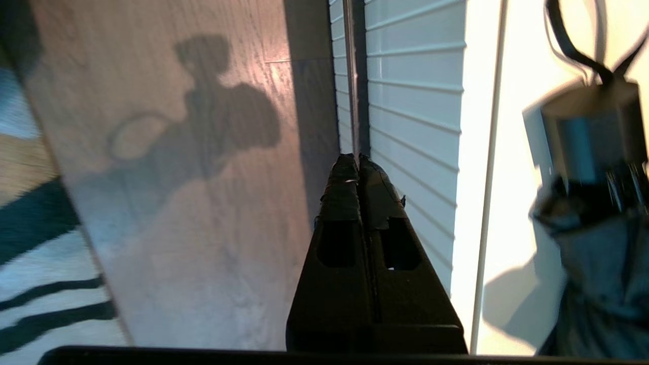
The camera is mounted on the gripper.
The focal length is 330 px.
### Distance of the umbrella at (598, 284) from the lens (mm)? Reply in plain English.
The distance from the camera to the umbrella at (598, 284) comes out to 179 mm.

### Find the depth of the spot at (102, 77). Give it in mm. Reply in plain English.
The distance from the camera to the spot at (102, 77) is 491 mm.

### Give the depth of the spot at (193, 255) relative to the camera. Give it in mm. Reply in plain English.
From where the picture was taken, the spot at (193, 255) is about 614 mm away.

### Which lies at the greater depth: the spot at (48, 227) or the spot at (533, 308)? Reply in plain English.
Measured from the camera, the farther of the spot at (48, 227) and the spot at (533, 308) is the spot at (48, 227).

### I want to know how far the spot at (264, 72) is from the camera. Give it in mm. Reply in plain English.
As far as I can tell, the spot at (264, 72) is 535 mm from the camera.

